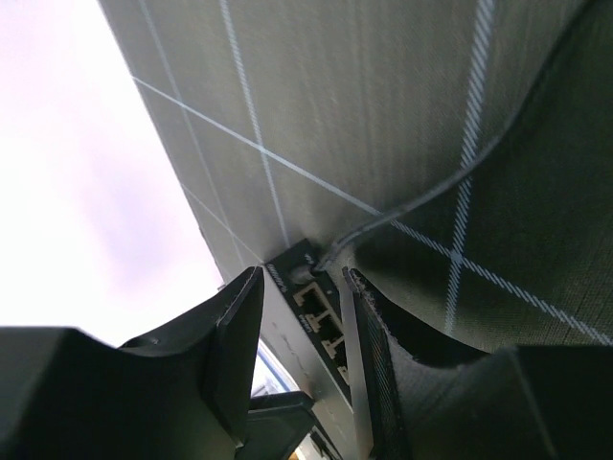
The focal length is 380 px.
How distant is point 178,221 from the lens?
1.524 feet

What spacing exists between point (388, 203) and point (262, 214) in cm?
11.6

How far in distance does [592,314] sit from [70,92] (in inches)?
15.99

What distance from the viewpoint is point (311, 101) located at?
12.0 cm

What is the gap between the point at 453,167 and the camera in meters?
0.086

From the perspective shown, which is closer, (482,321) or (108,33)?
(482,321)

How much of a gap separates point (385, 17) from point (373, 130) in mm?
29

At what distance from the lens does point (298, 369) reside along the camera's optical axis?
0.758ft

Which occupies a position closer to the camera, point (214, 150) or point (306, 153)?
point (306, 153)

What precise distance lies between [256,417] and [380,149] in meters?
0.168

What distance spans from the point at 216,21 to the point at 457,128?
0.365 feet

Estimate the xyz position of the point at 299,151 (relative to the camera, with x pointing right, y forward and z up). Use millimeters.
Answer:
(-3, 144, 30)

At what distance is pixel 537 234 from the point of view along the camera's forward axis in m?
0.077

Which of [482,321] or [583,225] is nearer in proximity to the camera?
[583,225]

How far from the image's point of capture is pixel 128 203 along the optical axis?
417 millimetres

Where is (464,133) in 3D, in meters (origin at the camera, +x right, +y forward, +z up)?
(0.033, 0.079, 0.020)

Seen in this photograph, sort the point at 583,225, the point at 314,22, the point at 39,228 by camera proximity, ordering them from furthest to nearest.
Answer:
the point at 39,228
the point at 314,22
the point at 583,225

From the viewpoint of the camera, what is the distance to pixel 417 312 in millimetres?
133

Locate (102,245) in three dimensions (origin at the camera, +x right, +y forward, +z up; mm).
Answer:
(-234, 423, -18)

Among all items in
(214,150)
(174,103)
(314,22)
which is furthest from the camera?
(174,103)

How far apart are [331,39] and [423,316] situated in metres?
0.093

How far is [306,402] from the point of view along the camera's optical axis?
0.758ft

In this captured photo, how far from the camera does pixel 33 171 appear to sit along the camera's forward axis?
35.0 centimetres
